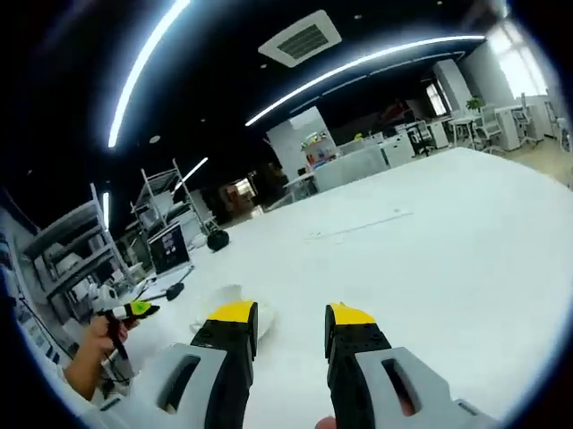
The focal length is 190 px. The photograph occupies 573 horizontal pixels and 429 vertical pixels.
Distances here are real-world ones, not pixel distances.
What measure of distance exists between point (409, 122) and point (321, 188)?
2.613 meters

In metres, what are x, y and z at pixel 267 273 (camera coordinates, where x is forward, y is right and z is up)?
(0.461, -0.060, -0.146)

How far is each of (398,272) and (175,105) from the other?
307.2cm

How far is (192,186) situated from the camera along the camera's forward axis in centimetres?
521.0

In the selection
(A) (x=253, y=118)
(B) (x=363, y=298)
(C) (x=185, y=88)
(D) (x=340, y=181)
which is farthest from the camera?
(A) (x=253, y=118)

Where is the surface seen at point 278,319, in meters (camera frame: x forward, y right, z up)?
(0.277, -0.020, -0.171)

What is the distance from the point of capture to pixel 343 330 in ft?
0.252

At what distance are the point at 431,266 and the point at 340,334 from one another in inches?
9.16

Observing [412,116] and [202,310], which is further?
[412,116]

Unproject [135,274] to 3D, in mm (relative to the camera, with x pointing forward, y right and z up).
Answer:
(3875, -4473, -1712)

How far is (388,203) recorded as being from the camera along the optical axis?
51.0cm

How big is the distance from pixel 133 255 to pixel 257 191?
4681mm

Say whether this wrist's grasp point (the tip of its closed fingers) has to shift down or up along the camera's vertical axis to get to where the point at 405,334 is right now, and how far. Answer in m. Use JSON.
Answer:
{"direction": "down", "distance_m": 0.076}

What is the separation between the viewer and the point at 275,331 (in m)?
0.253

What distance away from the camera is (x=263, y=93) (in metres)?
2.967

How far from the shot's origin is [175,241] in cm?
85.0

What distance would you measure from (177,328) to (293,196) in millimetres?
3635

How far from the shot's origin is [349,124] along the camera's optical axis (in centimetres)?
464.6

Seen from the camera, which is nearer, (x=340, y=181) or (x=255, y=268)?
(x=255, y=268)

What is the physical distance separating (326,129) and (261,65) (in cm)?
207.6

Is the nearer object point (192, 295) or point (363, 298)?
point (363, 298)

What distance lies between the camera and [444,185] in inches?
16.11

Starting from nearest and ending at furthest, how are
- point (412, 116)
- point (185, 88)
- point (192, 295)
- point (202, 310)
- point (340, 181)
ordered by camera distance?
point (202, 310) → point (192, 295) → point (340, 181) → point (185, 88) → point (412, 116)

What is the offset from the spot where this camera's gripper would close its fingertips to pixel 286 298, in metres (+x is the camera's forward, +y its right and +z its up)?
(0.200, -0.019, -0.098)

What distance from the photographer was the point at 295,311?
0.280m

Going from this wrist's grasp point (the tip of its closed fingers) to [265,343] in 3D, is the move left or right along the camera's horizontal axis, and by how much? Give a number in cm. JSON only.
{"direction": "left", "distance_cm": 4.9}

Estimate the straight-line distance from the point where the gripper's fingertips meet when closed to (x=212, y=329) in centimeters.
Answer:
7.3
